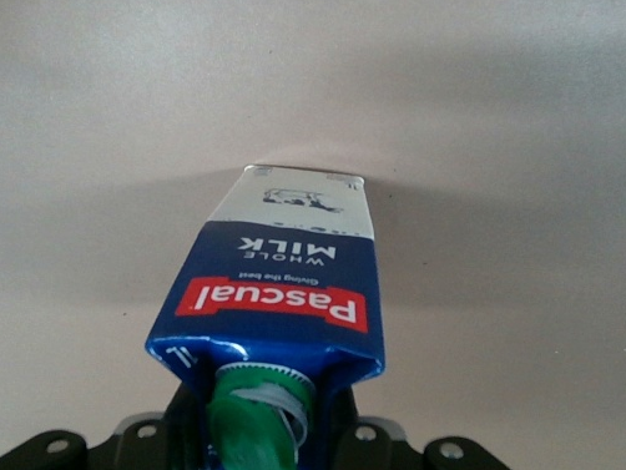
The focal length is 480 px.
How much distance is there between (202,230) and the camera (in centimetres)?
18.5

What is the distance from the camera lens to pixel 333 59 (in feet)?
0.92

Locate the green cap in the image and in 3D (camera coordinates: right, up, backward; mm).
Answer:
(257,443), at (-14, -53, -123)

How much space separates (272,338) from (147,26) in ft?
0.75

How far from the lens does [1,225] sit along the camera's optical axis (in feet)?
1.07

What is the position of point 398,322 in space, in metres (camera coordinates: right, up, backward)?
(0.059, -0.061, -0.341)

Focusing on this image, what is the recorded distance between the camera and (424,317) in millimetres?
339

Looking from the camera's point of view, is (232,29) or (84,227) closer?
(232,29)

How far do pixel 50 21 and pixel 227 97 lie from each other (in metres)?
0.11

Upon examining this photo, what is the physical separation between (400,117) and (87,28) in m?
0.20

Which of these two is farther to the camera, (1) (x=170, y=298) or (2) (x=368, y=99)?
(2) (x=368, y=99)

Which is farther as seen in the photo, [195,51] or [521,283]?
[521,283]

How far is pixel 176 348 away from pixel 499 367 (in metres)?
0.29

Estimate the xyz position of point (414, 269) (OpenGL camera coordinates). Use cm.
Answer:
(6.8, -2.3, -32.6)

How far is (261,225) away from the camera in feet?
0.64

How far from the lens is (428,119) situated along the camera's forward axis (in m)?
0.29

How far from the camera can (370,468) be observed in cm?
10.2

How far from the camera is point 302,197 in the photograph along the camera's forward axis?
0.778 ft
